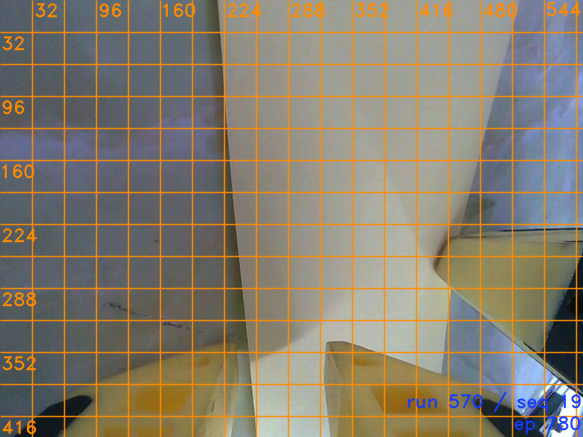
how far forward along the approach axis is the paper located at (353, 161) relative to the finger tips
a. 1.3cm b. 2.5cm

b.

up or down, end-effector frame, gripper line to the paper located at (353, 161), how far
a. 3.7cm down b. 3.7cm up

b.

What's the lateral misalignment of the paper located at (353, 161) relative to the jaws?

1.9cm to the right.

